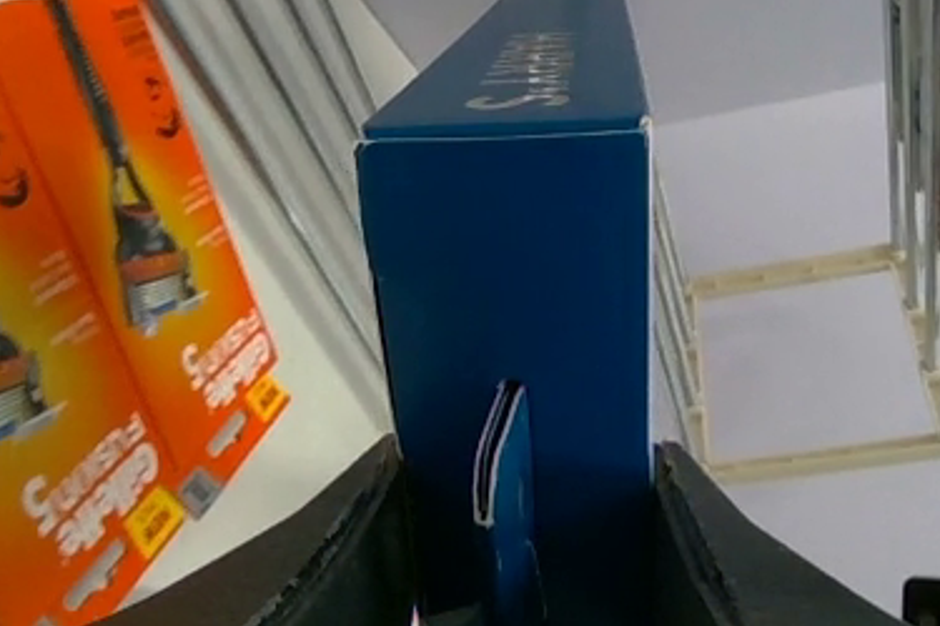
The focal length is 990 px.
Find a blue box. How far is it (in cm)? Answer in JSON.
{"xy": [505, 174], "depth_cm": 10.9}
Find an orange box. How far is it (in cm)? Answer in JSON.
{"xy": [73, 56], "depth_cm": 35.2}
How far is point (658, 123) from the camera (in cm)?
95.2
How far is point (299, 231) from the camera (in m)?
0.51
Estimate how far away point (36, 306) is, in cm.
31.7
